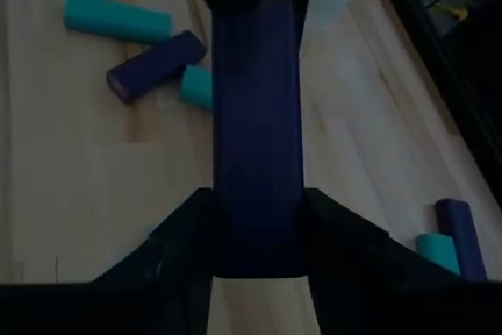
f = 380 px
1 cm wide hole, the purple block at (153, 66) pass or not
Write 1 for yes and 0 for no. 0
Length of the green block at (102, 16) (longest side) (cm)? 7.6 cm
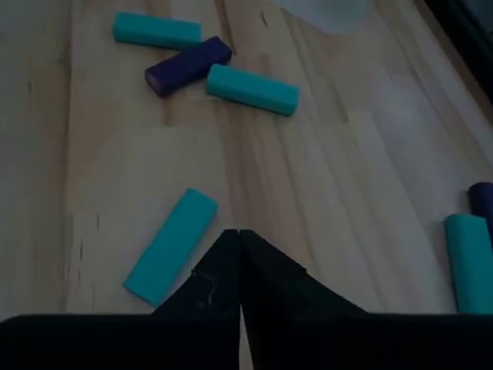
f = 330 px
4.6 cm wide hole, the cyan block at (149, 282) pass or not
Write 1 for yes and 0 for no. 1
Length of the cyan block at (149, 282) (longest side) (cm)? 7.5 cm
